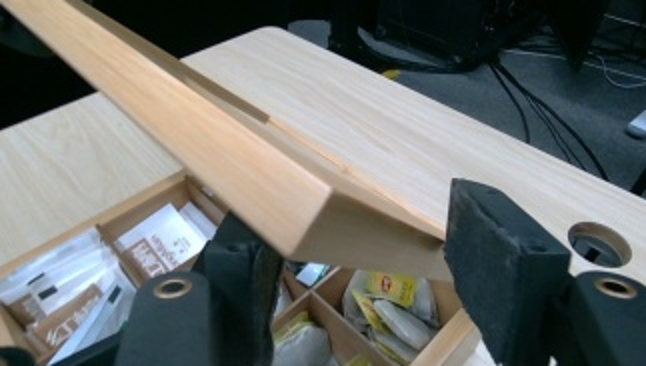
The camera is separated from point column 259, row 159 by 0.066 metres.
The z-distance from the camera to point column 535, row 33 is 2.018 metres.
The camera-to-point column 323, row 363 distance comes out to 0.271 metres.
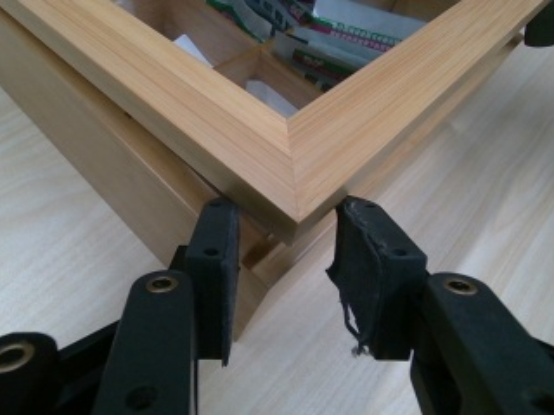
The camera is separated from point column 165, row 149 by 0.113 metres.
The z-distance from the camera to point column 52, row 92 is 0.152 metres.
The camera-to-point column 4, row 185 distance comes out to 0.186 metres.
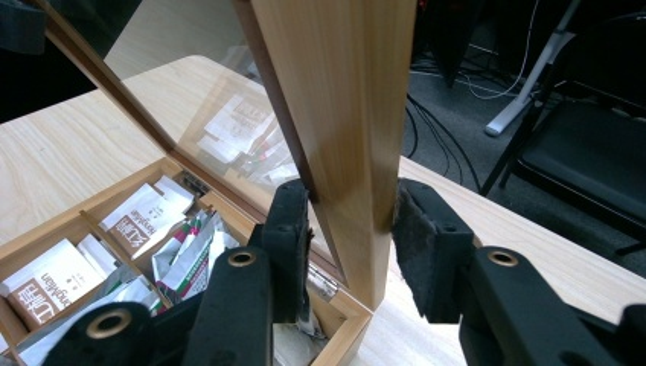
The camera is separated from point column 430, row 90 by 1.827 metres.
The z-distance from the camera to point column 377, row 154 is 0.071 metres.
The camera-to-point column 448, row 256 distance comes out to 0.073 metres.
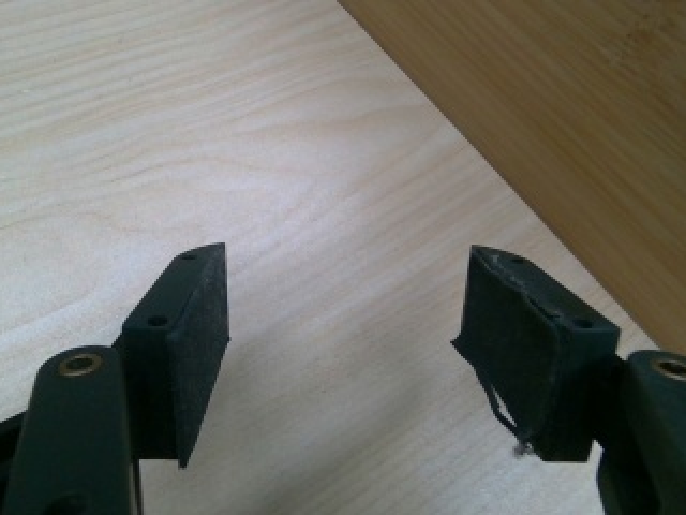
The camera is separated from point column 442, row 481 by 0.107 metres.
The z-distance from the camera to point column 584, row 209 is 0.133 metres.
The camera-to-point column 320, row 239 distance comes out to 0.132 metres.
